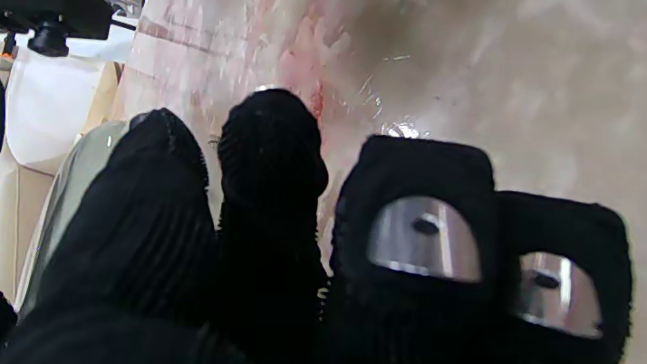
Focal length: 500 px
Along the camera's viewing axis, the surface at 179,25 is 19.9 in out.
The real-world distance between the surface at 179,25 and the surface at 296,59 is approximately 11.1 in.
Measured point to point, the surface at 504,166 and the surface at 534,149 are 0.4 in apart.
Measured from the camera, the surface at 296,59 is 11.0 in away.
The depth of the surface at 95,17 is 8.2 in.
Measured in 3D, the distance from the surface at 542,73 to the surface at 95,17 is 7.1 in.
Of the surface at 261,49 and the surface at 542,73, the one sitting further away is the surface at 261,49.
